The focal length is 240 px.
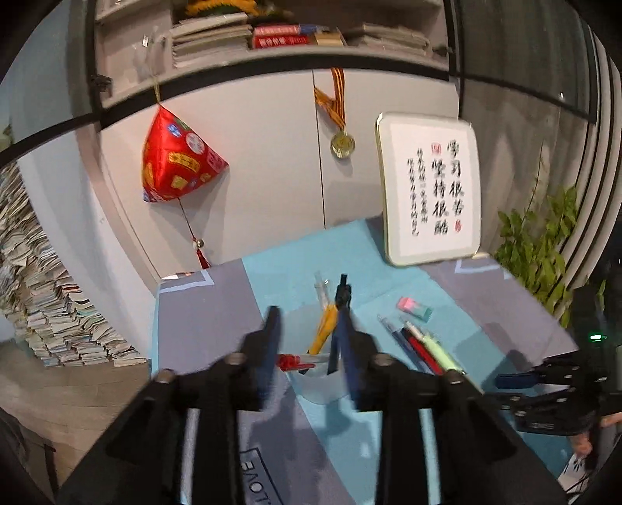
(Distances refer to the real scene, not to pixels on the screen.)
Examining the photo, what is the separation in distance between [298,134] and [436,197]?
0.349 meters

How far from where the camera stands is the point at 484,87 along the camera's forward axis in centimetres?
50.1

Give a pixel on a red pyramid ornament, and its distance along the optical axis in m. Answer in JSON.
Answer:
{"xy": [177, 163], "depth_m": 0.334}

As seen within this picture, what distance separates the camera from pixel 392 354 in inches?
10.00

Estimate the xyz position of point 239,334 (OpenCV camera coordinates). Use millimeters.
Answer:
(-96, 106, 290)

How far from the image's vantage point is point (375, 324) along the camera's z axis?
11.35 inches

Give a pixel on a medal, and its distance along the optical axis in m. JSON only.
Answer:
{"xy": [342, 144], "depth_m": 0.552}

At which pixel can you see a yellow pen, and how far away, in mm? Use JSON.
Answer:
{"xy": [324, 330], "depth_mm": 188}

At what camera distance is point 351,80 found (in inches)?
18.36

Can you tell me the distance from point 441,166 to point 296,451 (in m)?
0.426

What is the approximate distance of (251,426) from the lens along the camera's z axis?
0.647ft

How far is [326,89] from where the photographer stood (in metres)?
0.464

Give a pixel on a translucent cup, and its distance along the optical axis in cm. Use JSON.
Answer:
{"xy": [317, 388], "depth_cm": 19.0}

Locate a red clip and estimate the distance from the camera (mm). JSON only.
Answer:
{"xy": [292, 362], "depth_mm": 156}

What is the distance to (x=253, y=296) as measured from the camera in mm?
340

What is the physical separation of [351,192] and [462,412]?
66.1 centimetres

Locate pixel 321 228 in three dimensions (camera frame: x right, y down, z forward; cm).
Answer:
(2.8, -7.3, 70.5)

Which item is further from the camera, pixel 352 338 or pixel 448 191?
pixel 448 191

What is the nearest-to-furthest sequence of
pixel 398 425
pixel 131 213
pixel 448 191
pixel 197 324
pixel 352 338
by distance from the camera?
pixel 398 425 → pixel 352 338 → pixel 197 324 → pixel 448 191 → pixel 131 213

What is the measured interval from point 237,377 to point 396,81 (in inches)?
27.93

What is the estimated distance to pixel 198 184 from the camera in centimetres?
43.0

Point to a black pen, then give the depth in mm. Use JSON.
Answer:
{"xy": [342, 295], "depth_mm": 183}

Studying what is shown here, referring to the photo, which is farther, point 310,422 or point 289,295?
point 289,295
